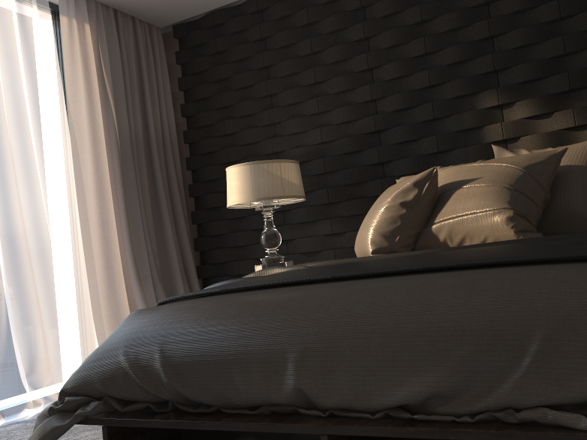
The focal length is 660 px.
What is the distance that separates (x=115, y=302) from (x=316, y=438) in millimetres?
2546

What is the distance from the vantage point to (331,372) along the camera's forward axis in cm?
168

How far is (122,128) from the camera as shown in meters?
4.56

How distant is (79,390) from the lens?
222 cm

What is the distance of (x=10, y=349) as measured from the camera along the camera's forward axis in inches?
143

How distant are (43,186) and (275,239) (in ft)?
4.52

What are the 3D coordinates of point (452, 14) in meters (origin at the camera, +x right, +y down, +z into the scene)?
(0.92, -1.20, 3.73)

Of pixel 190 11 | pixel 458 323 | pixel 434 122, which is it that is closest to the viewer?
pixel 458 323

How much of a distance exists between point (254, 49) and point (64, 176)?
1497mm

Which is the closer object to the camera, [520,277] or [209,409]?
[520,277]

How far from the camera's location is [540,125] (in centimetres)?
349

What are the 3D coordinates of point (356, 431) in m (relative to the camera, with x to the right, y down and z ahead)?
(0.15, 0.51, 1.59)

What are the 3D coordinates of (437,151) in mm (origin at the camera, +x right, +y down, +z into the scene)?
(845, -404, 3815)

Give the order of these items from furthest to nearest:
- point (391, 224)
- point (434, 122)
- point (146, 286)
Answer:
1. point (146, 286)
2. point (434, 122)
3. point (391, 224)

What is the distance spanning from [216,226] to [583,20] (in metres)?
2.79

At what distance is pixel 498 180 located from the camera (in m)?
2.64

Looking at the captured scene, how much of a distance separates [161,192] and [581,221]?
298 centimetres

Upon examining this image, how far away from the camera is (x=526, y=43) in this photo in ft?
11.4

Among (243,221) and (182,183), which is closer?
(243,221)

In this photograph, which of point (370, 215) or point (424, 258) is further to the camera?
point (370, 215)

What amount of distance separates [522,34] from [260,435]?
2.57 metres

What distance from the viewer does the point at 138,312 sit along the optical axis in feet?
7.63

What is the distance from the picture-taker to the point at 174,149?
503 centimetres
